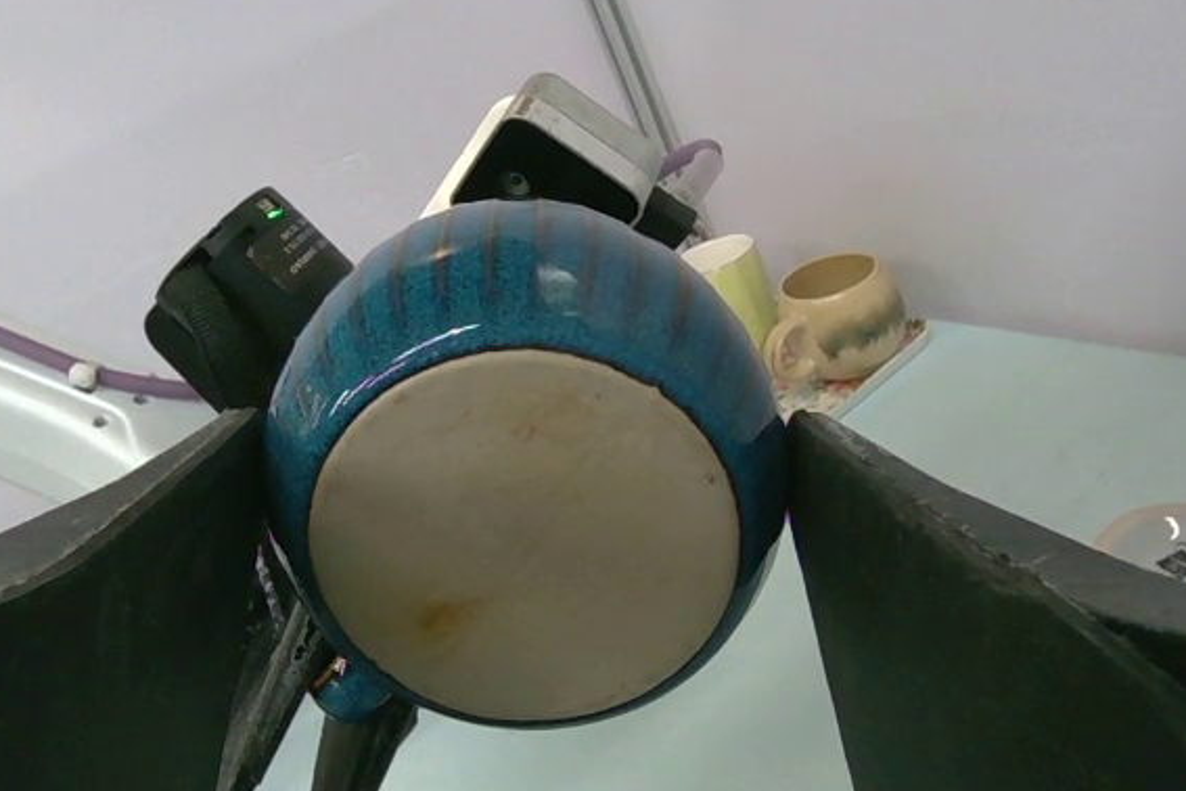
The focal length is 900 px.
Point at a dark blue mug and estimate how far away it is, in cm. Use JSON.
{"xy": [530, 453], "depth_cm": 11.4}
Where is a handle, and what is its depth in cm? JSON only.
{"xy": [806, 363], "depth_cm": 76.1}
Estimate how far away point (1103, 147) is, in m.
0.596
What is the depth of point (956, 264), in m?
0.756
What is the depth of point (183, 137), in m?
0.816
